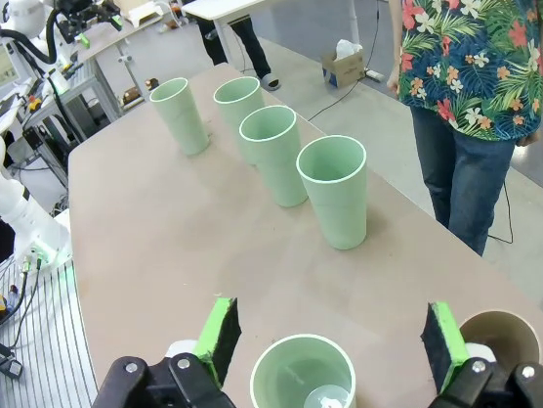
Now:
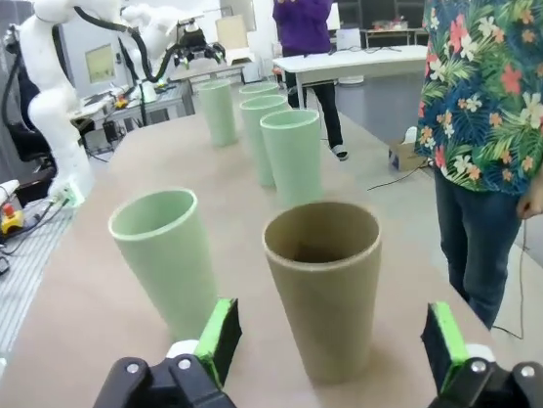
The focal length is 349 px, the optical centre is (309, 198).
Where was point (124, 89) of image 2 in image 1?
[29, 84]
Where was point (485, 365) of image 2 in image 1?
on the gripper
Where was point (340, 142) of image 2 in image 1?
[268, 70]
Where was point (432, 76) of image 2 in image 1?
[419, 29]
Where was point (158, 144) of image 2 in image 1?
[116, 164]
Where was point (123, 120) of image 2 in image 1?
[42, 121]
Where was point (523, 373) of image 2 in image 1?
on the gripper
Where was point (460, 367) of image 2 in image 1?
on the gripper
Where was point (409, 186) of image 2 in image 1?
[355, 103]
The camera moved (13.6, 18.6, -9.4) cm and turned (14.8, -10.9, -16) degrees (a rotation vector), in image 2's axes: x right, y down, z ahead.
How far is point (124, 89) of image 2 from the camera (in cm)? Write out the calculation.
In image 1: (29, 84)
Lens distortion: too large to triangulate
Depth: about 299.0 cm
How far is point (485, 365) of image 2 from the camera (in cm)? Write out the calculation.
In image 1: it moves with the camera, so can't triangulate
Depth: about 8.3 cm
